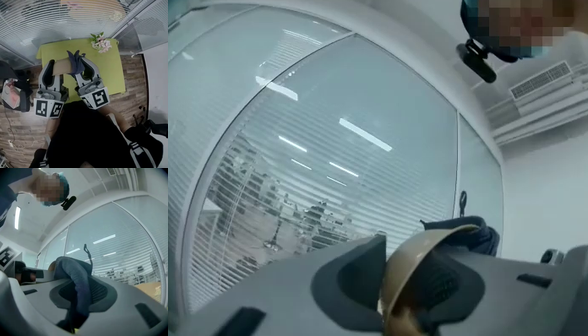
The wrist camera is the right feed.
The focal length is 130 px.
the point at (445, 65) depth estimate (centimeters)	123.9
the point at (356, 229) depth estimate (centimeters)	42.2
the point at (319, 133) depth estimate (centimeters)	45.9
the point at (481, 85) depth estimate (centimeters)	133.8
